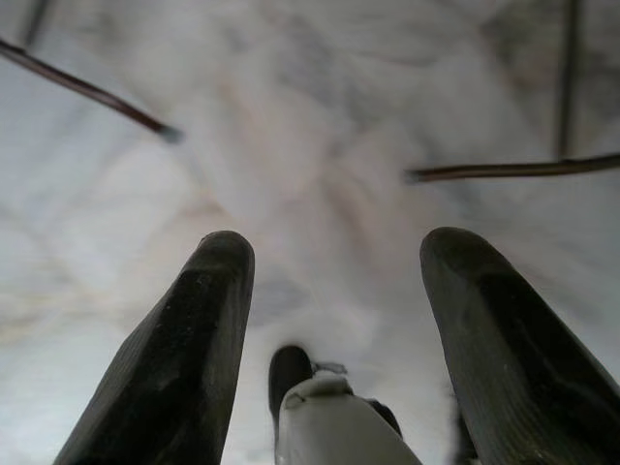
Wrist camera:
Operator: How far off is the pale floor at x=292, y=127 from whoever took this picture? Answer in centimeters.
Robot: 77
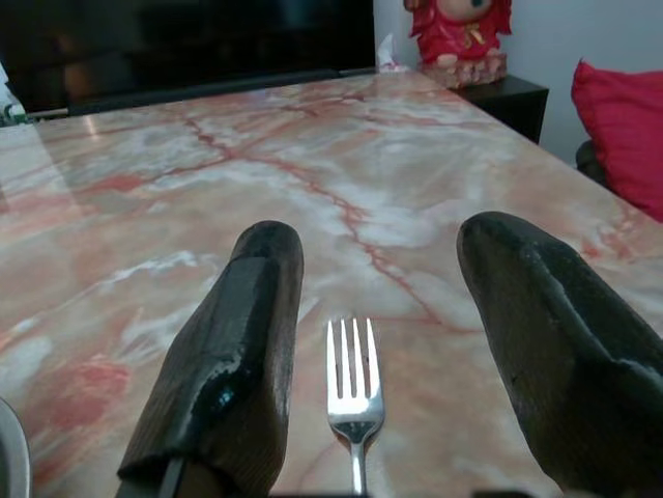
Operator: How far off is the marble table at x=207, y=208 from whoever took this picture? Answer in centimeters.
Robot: 36
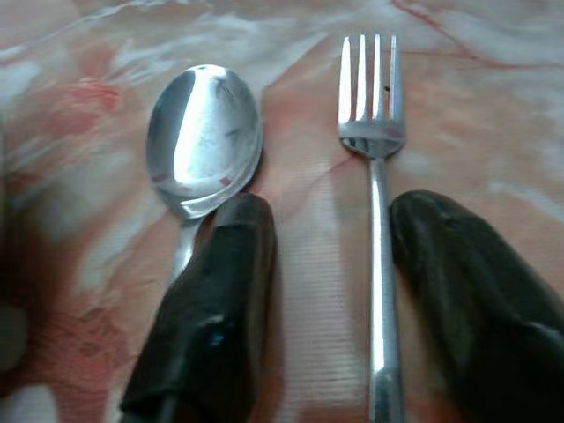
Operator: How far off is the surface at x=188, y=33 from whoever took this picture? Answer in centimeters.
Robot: 19
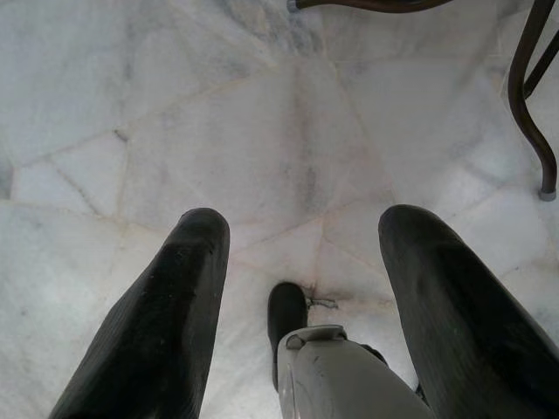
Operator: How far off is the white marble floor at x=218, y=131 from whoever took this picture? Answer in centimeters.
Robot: 67
